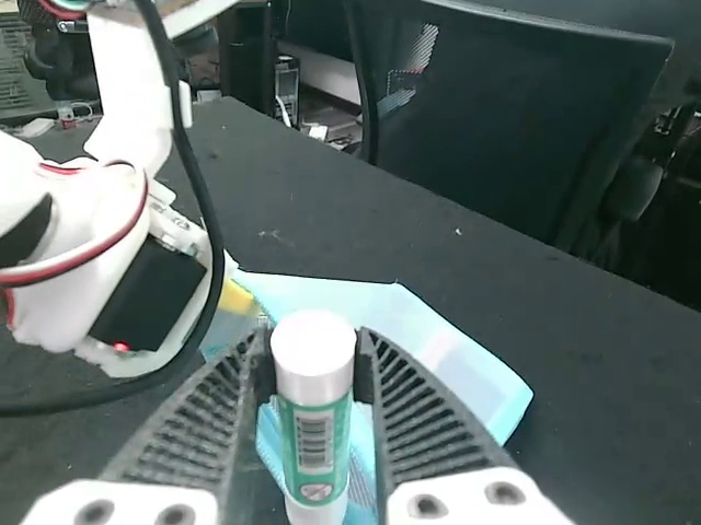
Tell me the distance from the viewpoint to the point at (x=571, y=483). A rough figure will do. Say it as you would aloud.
two hundred sixty-nine millimetres
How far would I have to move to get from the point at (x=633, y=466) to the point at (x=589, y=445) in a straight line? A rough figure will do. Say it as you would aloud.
twenty-four millimetres
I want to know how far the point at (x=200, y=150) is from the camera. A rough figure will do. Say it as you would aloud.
five hundred twenty-four millimetres
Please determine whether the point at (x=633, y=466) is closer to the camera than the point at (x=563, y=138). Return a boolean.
true
